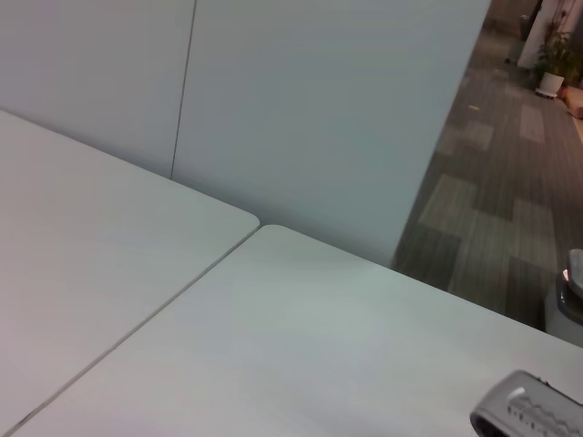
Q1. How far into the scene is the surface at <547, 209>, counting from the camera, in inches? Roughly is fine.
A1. Roughly 128 in.

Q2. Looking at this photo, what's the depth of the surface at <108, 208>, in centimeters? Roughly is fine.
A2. Somewhere near 79 cm.

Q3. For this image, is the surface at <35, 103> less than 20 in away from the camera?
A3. no

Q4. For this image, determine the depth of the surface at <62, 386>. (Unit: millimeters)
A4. The surface at <62, 386> sits about 496 mm away.

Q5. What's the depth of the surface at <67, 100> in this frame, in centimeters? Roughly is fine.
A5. I'd say 95 cm.

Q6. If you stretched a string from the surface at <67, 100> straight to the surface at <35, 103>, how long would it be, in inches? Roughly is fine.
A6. Roughly 3 in in a straight line.

